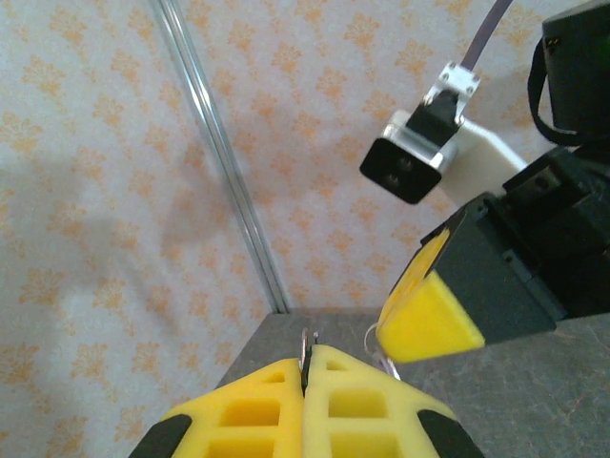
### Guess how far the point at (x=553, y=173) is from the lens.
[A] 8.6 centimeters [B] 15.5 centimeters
B

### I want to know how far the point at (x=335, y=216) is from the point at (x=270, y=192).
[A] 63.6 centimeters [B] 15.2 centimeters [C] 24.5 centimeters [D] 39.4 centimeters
B

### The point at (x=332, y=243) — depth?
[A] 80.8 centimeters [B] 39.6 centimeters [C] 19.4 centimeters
A

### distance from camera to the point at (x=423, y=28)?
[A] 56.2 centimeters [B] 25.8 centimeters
A

